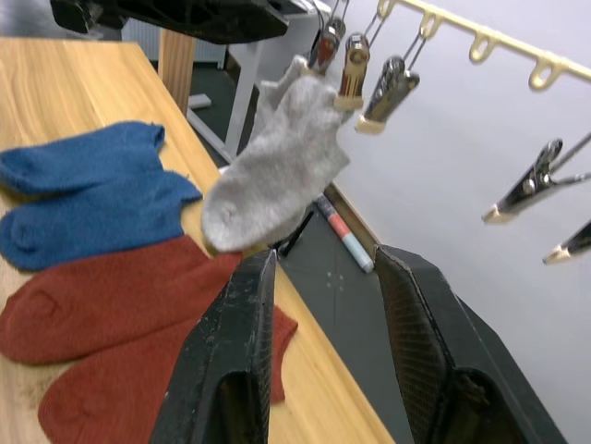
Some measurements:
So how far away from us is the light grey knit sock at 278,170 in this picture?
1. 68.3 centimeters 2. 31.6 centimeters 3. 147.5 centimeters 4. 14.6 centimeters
2. 31.6 centimeters
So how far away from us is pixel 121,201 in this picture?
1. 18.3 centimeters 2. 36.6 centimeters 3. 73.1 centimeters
2. 36.6 centimeters
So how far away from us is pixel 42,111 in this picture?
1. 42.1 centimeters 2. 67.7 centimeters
1. 42.1 centimeters
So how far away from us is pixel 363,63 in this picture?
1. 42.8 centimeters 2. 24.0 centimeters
2. 24.0 centimeters
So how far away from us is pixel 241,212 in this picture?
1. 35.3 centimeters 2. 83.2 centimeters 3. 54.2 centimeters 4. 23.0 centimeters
1. 35.3 centimeters
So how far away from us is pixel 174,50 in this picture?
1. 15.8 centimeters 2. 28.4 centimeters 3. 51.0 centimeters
3. 51.0 centimeters
